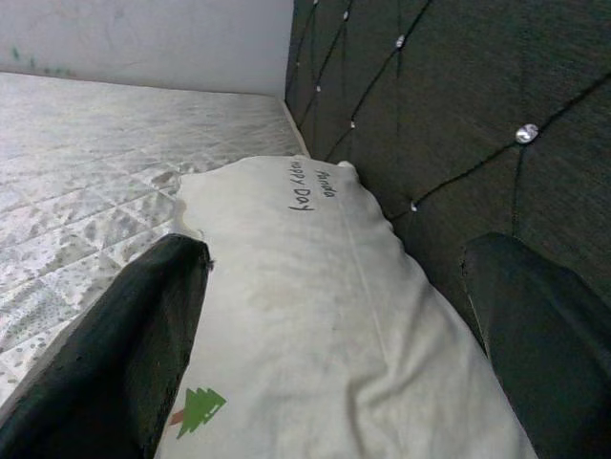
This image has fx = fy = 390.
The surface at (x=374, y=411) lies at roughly 303 millimetres from the camera.
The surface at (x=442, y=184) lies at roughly 453 millimetres from the camera.
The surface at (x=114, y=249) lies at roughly 634 millimetres from the camera.
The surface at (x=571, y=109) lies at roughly 301 millimetres from the camera.
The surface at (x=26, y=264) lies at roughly 578 millimetres from the camera.
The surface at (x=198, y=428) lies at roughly 317 millimetres from the camera.
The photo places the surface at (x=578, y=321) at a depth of 65 millimetres.
